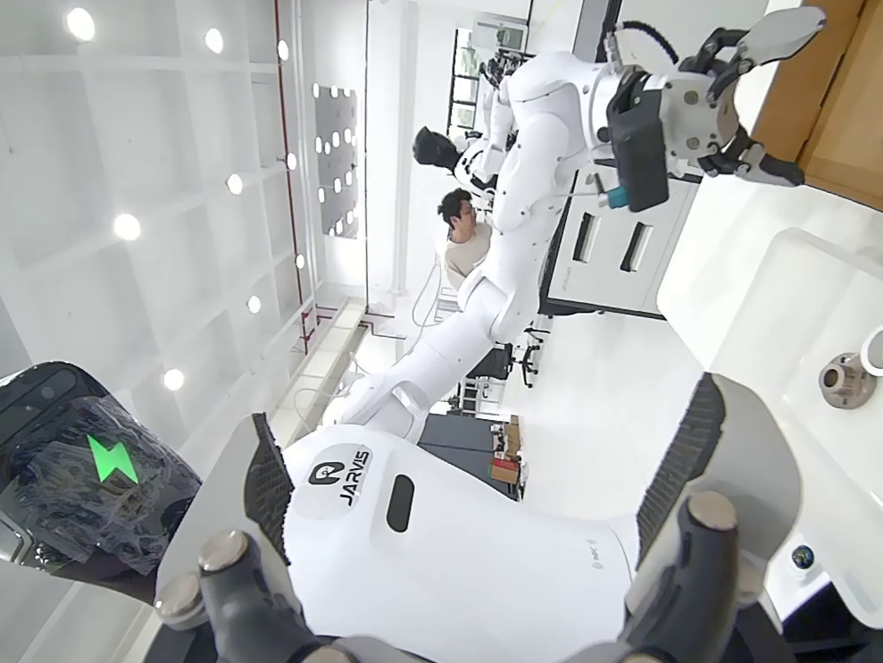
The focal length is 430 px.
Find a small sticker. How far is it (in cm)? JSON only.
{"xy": [331, 488], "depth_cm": 40.0}
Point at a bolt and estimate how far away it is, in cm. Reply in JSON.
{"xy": [224, 547], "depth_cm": 7.5}
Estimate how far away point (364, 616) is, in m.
0.351
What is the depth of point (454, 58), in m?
5.277
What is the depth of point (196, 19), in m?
3.797
